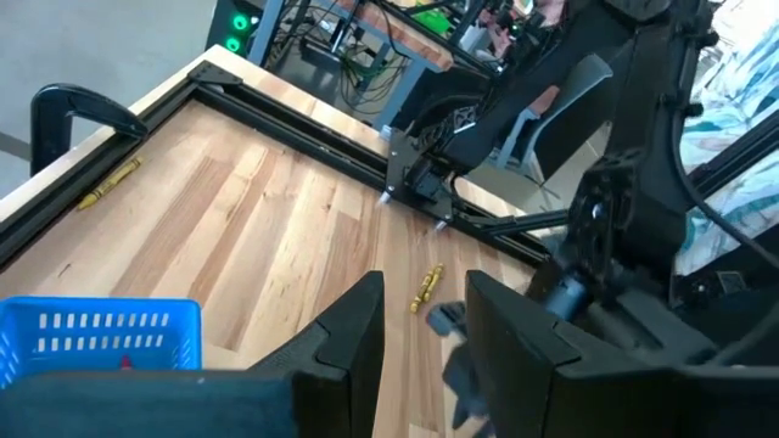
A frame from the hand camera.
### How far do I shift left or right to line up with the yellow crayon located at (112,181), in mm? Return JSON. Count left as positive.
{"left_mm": 291}

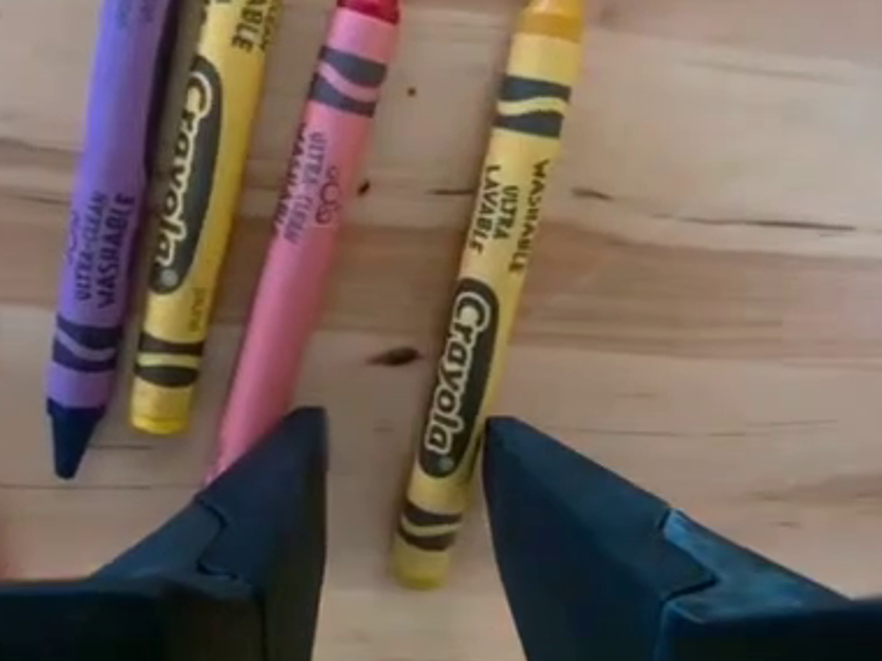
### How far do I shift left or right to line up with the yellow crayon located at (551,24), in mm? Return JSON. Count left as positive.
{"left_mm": -13}

